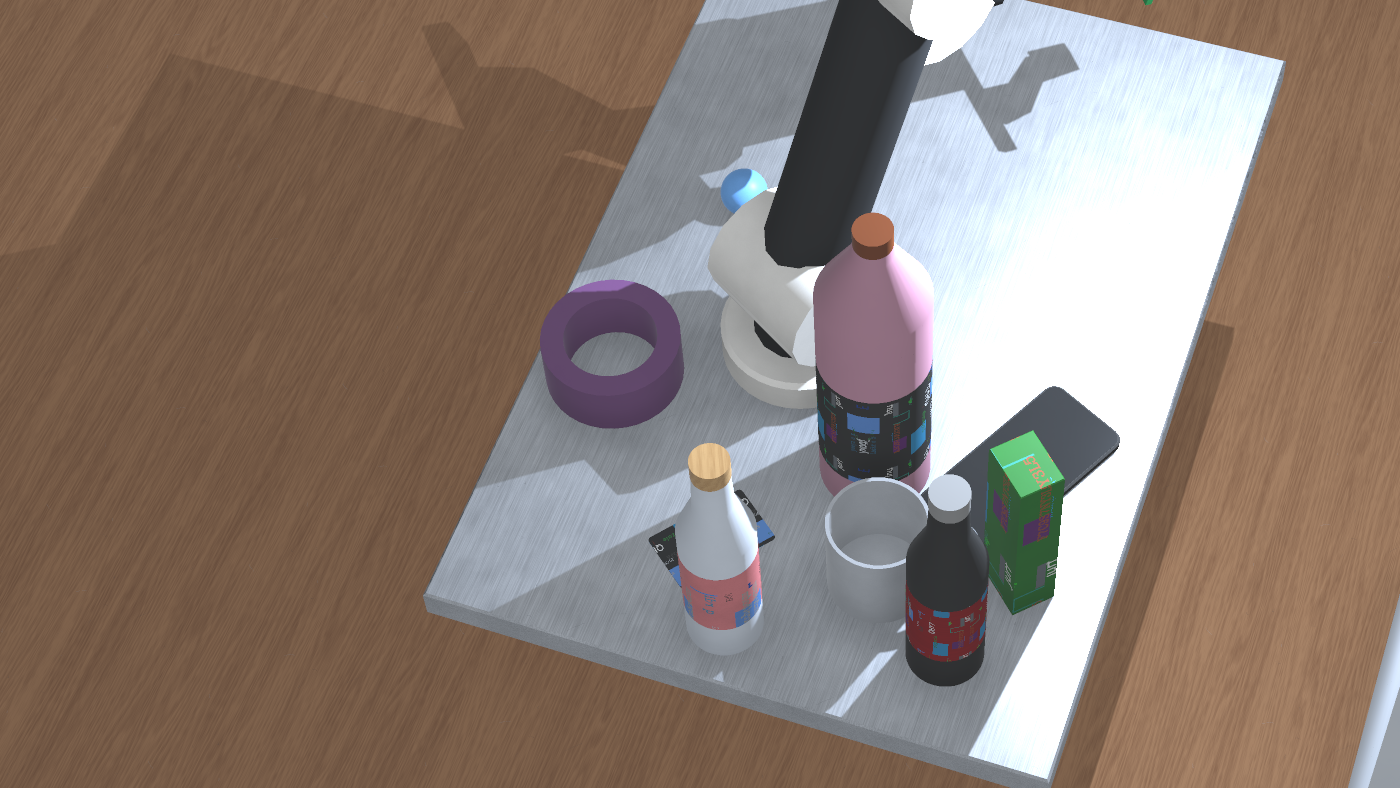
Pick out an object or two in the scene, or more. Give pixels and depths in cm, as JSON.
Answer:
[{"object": "mug", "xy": [872, 546], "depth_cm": 223.9}, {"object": "ball", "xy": [741, 188], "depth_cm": 239.8}]

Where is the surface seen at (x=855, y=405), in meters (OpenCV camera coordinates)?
(0.116, 0.009, 2.139)

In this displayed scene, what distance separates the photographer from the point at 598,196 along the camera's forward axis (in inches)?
135.74

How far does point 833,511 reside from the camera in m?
2.177

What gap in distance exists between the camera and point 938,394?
231.8 centimetres

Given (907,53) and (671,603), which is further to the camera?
(671,603)

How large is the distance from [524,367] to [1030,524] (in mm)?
1303

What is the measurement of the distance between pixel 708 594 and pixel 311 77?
1.628 metres

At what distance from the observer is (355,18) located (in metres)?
3.626

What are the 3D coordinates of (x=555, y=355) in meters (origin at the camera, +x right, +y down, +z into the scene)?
(-0.116, -0.031, 2.302)

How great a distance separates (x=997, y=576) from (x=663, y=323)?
34.3 centimetres

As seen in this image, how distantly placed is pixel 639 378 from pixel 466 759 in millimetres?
879

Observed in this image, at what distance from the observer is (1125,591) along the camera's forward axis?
122.44 inches

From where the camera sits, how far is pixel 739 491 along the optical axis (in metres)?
2.277

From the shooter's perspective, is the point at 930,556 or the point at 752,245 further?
the point at 752,245

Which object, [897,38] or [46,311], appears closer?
[897,38]

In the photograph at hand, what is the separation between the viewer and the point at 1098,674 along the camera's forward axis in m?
3.056

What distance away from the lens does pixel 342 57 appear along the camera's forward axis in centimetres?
359.1
